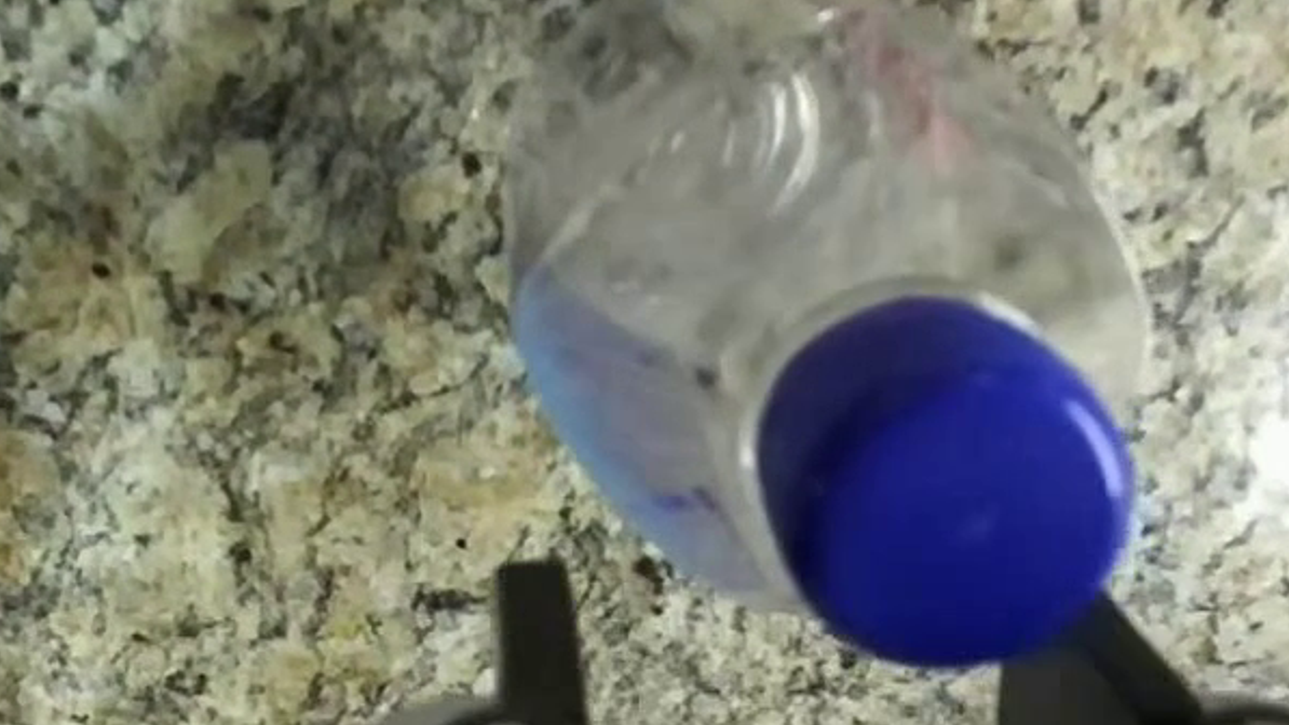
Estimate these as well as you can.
width of the blue cap in scene ... 29 millimetres
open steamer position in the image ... Not found
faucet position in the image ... Not visible
